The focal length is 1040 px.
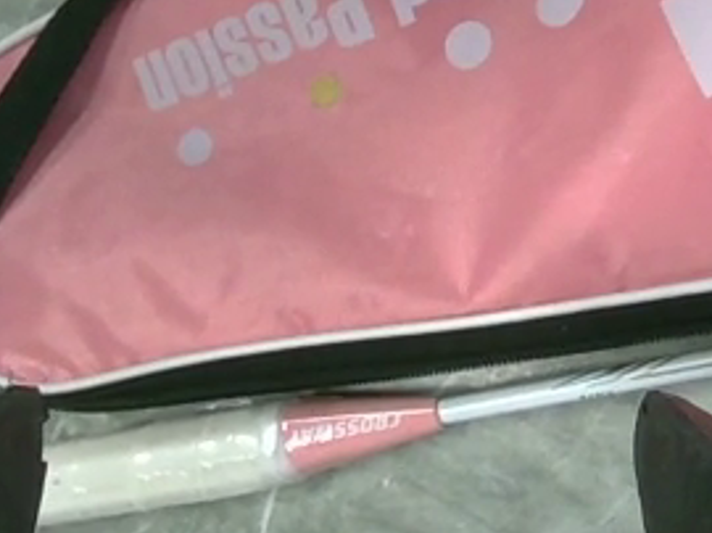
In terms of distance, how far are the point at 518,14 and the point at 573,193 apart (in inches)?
1.80

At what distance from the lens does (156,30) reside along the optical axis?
0.28 m

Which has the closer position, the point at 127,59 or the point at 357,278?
the point at 357,278

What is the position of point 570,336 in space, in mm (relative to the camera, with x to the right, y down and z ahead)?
(49, 16, 236)

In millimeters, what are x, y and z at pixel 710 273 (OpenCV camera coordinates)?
(76, 1, 220)

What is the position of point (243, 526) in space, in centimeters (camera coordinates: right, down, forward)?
(-3.4, 7.9, 31.4)

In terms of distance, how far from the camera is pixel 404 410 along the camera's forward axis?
0.27 metres

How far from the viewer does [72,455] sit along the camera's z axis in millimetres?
316

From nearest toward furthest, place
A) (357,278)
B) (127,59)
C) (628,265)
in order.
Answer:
1. (628,265)
2. (357,278)
3. (127,59)

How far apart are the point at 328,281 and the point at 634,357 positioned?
0.253ft

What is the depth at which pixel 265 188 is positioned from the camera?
26.6 centimetres

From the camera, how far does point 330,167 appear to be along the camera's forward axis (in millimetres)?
260

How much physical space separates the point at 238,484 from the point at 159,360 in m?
0.04

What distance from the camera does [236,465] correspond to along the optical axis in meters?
0.29

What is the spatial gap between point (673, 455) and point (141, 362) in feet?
0.58

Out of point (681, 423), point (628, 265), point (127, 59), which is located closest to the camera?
point (681, 423)

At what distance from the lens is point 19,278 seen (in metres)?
0.29

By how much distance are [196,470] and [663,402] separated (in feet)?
0.60

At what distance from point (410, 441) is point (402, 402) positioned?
2.1 cm

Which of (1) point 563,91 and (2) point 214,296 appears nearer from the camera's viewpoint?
(1) point 563,91

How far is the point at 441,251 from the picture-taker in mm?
245

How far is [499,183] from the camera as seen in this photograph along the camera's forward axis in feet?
0.79

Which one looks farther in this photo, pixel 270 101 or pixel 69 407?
pixel 69 407
